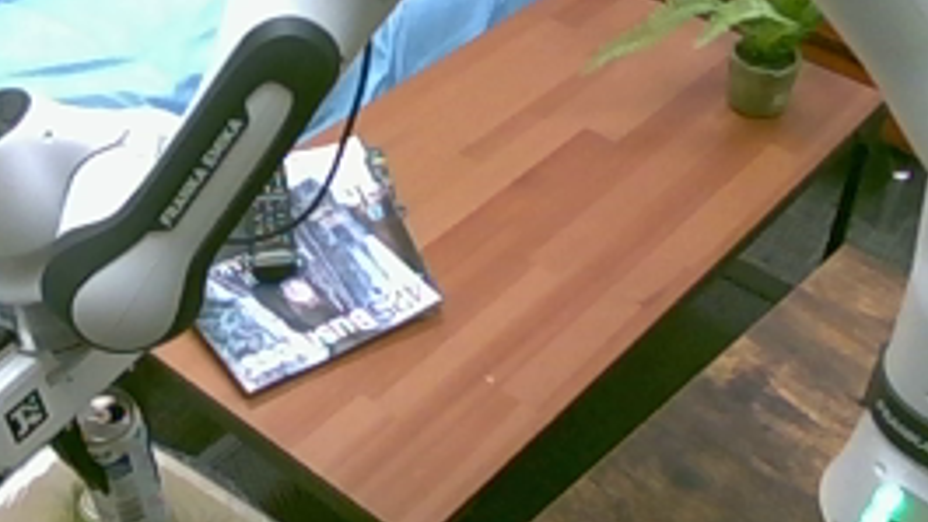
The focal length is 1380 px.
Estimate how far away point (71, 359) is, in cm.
101.2
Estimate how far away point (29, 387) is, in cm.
98.5
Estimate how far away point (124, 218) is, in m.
0.82
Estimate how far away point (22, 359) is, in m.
0.97
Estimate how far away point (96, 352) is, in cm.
102.7
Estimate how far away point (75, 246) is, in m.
0.83
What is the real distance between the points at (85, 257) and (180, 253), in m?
0.06
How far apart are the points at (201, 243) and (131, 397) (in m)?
0.30
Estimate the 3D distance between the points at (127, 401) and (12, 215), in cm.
23.9
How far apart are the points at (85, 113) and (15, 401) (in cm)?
21.7
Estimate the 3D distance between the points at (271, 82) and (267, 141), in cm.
3.8
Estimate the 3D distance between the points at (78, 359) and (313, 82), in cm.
34.7
